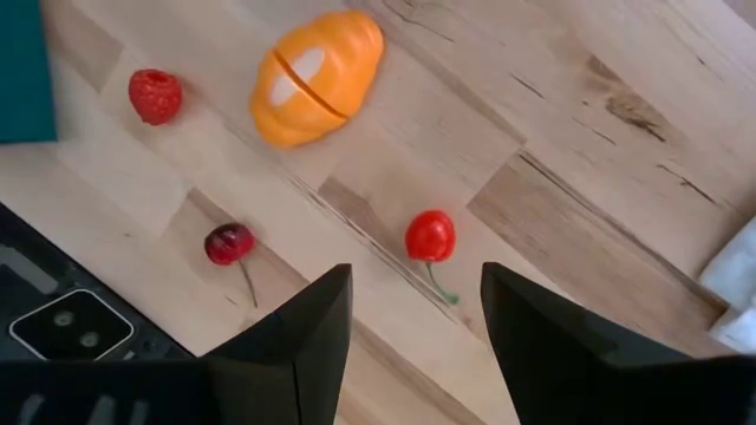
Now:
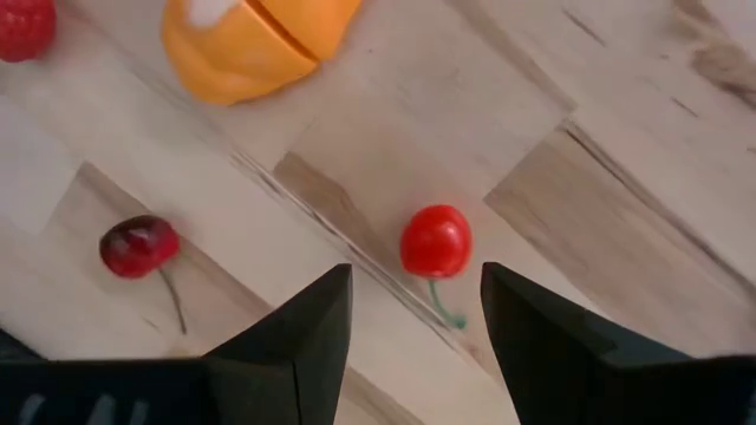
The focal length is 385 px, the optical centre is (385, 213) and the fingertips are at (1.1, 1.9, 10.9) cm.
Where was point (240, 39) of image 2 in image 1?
[297, 109]
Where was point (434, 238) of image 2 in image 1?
[428, 233]
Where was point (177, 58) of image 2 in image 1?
[260, 121]
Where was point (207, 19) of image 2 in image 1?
[279, 99]
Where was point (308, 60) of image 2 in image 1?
[340, 119]
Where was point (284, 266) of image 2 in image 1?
[325, 257]
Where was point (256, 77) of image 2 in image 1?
[307, 130]
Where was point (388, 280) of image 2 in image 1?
[399, 267]
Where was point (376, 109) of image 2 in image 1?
[387, 146]
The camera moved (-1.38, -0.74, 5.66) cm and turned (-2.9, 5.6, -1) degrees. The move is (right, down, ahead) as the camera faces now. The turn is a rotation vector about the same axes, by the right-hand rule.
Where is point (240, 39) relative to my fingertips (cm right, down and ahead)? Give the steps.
In image 1: (297, 109)
Lens distortion: small
With the camera's turn undone = (297, 109) rotated by (2.9, -5.6, 1) degrees = (257, 83)
Parallax in y = 83 - 39 = 44 px
Pixels from centre = 83 - 213 = -130 px
Depth = (focal length × move down - pixels from centre × move ahead) / parallax = (385 × (-0.74) - (-130) × 5.66) / 44 = (-284.9 - (-735.8)) / 44 = 450.9 / 44 = 10.2 cm
Right of the camera = (x - centre x) × depth / focal length = (240 - 385) × 10.2 / 385 = -3.8 cm
Down from the camera = (y - centre y) × depth / focal length = (39 - 213) × 10.2 / 385 = -4.6 cm
From the fingertips = (right, down, depth) - fingertips = (-3.8, -4.6, 10.2) - (1.1, 1.9, 10.9) = (-4.9, -6.5, -0.7) cm
Is that point where the fingertips would close? no
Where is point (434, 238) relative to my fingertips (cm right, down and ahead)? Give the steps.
In image 1: (428, 233)
Lens distortion: small
With the camera's turn undone = (428, 233) rotated by (2.9, -5.6, 1) degrees = (390, 214)
Parallax in x = 390 - 434 = -44 px
Pixels from centre = 390 - 385 = 5 px
Depth = (focal length × move right - pixels from centre × move ahead) / parallax = (385 × (-1.38) - 5 × 5.66) / (-44) = (-531.3 - 28.3) / (-44) = -559.6 / (-44) = 12.7 cm
Right of the camera = (x - centre x) × depth / focal length = (434 - 385) × 12.7 / 385 = 1.6 cm
Down from the camera = (y - centre y) × depth / focal length = (238 - 213) × 12.7 / 385 = 0.8 cm
From the fingertips = (right, down, depth) - fingertips = (1.6, 0.8, 12.7) - (1.1, 1.9, 10.9) = (0.5, -1.1, 1.8) cm
Is that point where the fingertips would close? no
